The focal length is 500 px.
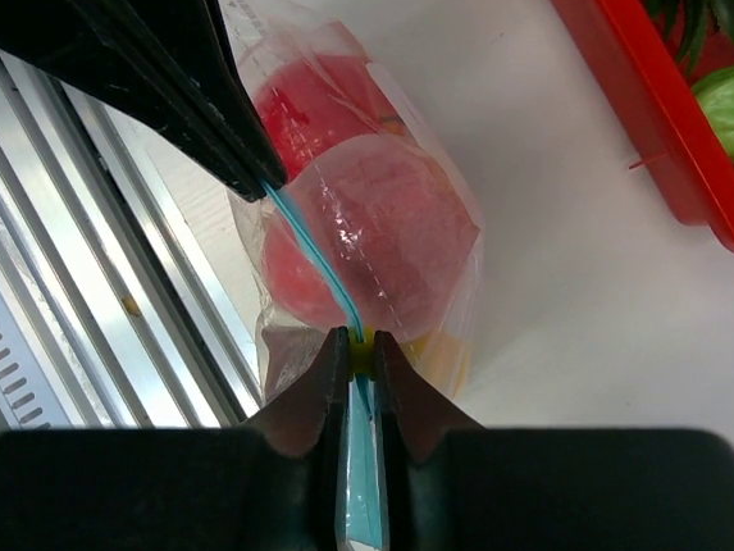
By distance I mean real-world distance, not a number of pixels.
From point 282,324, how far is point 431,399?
9.6cm

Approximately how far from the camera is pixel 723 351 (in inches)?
10.69

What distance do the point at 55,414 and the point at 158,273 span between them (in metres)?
0.115

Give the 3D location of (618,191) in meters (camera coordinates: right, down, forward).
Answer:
(0.139, -0.046, 0.276)

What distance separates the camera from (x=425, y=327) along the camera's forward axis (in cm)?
16.4

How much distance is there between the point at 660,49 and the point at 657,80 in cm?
1.2

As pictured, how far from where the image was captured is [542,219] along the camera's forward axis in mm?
281

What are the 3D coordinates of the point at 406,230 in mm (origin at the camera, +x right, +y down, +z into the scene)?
(12, -14, 158)

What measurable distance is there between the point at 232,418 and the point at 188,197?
139 mm

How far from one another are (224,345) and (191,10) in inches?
9.72

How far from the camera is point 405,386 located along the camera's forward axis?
10.0 cm

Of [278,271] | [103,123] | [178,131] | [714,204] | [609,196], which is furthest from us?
[103,123]

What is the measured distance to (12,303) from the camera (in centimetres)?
32.3

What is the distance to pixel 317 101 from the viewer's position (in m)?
0.170

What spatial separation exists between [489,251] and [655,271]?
0.091m

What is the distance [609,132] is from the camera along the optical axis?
0.275 meters

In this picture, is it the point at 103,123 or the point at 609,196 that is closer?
the point at 609,196

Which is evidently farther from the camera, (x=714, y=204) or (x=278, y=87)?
(x=714, y=204)

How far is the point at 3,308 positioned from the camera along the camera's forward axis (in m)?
0.324

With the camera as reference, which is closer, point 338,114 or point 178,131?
point 178,131

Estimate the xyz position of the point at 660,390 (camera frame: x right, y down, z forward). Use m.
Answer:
(0.163, 0.064, 0.276)

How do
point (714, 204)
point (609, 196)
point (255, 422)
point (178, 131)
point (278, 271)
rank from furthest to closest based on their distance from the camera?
point (609, 196) → point (714, 204) → point (278, 271) → point (178, 131) → point (255, 422)

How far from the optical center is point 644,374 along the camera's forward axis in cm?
27.7
